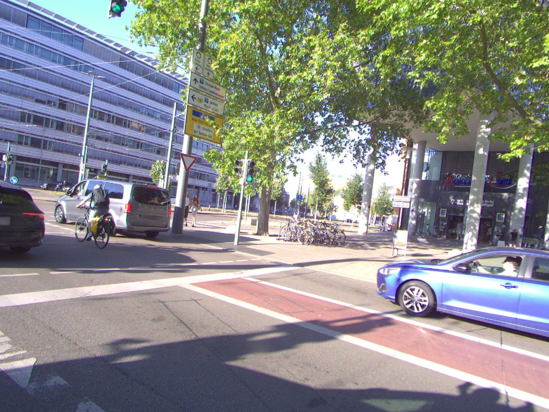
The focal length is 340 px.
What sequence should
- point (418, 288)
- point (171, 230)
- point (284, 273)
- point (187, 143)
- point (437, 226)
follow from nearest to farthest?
1. point (418, 288)
2. point (284, 273)
3. point (171, 230)
4. point (437, 226)
5. point (187, 143)

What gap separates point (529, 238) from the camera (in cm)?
2967

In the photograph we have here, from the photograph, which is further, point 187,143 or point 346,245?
point 187,143

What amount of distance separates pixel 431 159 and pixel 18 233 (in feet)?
134

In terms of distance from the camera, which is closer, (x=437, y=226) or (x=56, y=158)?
(x=437, y=226)

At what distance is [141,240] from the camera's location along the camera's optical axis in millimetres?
11823

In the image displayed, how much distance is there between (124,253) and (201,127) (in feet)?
25.0

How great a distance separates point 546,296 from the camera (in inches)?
200

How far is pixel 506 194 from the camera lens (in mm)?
29519

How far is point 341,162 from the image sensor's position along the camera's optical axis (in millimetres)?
17817

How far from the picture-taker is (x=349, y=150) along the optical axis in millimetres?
17693

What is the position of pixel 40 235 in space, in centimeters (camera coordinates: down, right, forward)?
(53, -443, 660)

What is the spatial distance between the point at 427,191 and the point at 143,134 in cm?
5266

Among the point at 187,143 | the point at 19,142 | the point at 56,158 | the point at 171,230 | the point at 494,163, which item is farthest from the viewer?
the point at 187,143

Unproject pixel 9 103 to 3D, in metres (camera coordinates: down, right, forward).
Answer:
(-14.13, -37.91, 50.51)

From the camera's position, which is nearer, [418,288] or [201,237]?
[418,288]

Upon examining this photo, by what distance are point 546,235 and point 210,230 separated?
31.6 metres

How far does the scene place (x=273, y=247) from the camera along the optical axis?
44.5 feet

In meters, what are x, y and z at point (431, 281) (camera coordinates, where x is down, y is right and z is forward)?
(1.31, 2.84, 5.96)

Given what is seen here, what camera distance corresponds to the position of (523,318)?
5.21 metres

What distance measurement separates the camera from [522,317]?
5.21 m

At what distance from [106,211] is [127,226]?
6.61 ft

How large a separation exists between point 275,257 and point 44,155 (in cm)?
5618
